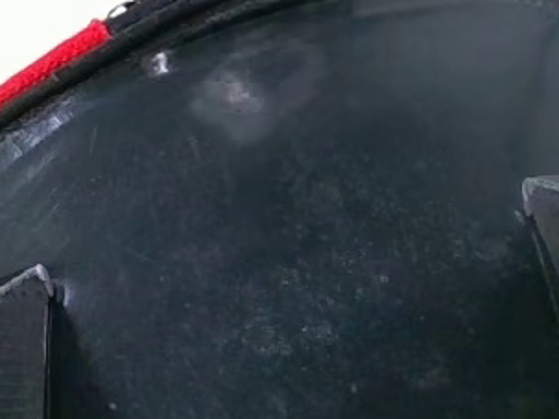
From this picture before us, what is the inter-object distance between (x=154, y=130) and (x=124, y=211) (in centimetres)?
1.5

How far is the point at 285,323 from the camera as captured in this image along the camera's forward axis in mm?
99

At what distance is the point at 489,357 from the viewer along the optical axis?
3.71 inches

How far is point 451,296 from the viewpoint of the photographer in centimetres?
9.9

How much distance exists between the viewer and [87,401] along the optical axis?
0.10 m

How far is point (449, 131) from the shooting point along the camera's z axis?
11.1 cm

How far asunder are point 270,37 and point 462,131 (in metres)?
0.03

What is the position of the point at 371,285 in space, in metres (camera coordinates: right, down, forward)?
(0.012, 0.010, 0.101)

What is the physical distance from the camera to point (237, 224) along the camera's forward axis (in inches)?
4.20

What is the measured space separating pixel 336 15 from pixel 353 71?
1.1 centimetres

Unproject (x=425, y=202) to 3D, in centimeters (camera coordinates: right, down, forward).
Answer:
(2.1, -0.1, 10.6)

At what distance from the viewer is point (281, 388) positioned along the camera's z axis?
94 mm

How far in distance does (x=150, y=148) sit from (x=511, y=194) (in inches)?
2.12

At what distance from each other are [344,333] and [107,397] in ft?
0.11

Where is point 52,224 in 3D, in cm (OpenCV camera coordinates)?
(-3.4, 0.2, 10.8)

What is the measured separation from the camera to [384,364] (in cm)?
9.5

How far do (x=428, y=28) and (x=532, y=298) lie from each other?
0.05 metres

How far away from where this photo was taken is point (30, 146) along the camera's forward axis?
114mm
